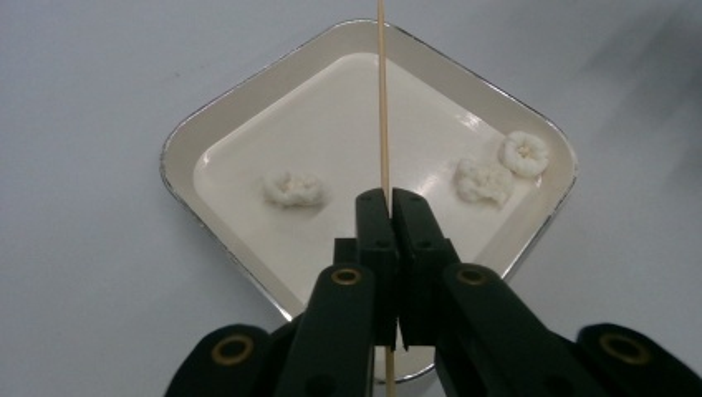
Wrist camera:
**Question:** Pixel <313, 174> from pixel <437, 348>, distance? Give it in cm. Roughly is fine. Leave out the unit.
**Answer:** 11

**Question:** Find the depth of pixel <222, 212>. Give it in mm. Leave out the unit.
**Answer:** 163

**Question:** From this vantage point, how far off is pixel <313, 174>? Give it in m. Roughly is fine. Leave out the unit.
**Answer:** 0.17

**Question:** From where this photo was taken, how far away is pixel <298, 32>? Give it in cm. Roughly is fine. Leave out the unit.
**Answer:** 23

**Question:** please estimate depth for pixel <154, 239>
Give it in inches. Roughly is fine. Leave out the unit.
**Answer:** 6

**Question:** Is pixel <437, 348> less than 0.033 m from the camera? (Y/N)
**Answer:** N

